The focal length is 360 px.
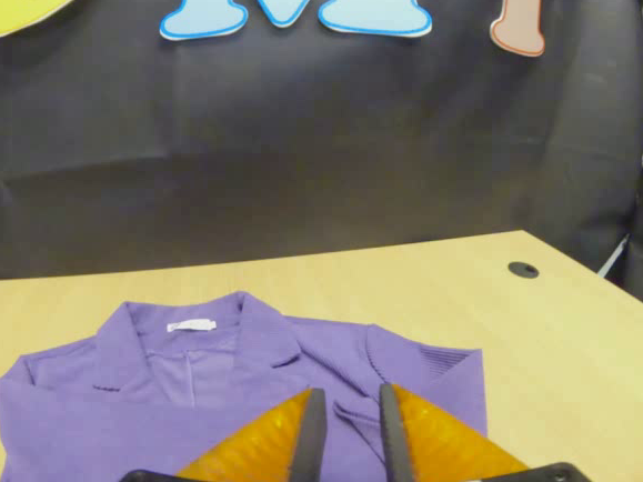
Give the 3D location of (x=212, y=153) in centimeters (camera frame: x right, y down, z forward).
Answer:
(-13.6, -12.1, 41.3)

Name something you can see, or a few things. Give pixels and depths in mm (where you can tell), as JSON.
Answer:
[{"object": "wooden table", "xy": [584, 355]}, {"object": "purple collared garment", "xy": [129, 400], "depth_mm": 264}, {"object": "black cloth wall", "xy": [304, 144], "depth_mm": 415}]

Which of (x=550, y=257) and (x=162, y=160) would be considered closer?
(x=162, y=160)

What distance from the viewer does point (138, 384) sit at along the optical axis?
0.283 metres

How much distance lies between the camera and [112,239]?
1.546 feet

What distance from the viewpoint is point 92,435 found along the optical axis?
0.215 metres

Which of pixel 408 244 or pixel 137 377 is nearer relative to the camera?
pixel 137 377

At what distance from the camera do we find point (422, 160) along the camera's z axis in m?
0.438

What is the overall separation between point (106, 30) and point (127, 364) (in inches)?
16.93

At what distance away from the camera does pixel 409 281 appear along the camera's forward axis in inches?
19.87

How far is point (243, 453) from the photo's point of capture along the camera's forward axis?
8.2cm

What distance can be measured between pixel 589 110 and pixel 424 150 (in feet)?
0.937

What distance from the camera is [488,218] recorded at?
1.674 ft

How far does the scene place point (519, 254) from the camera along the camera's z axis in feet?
1.866

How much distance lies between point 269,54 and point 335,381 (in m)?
0.393

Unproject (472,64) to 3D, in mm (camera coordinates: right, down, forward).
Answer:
(178, -244, 353)

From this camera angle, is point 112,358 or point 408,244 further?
point 408,244

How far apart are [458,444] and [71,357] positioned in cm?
36.3
